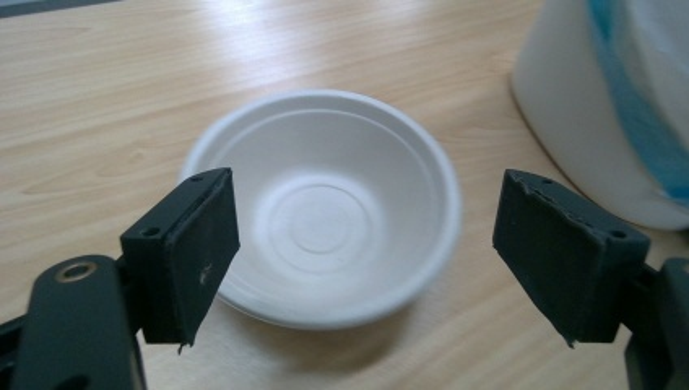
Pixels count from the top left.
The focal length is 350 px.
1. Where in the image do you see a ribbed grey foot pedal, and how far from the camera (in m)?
I'd need a view that shows the ribbed grey foot pedal, and this one doesn't.
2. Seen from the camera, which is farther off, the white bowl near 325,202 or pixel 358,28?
pixel 358,28
